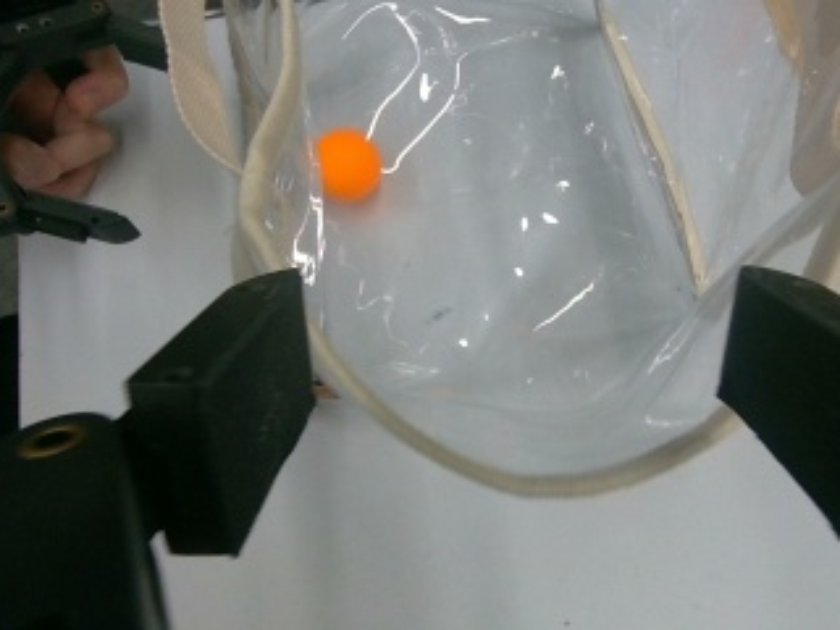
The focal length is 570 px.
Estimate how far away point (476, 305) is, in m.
0.333
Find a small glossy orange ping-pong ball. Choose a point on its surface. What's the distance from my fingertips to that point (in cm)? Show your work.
Where the fingertips would meet: at (521, 347), depth ≈ 11.2 cm
Small glossy orange ping-pong ball: at (345, 148), depth ≈ 32.3 cm
Ahead = object depth - fingertip depth = 32.3 - 11.2 = 21.1 cm
Right of the fingertips ≈ -8.3 cm
Down from the fingertips ≈ -10.1 cm
Straight-line distance = √(ahead² + right² + down²) = √(21.1² + (-8.3)² + (-10.1)²) = 24.8 cm
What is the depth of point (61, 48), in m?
0.269
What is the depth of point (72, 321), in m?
0.336
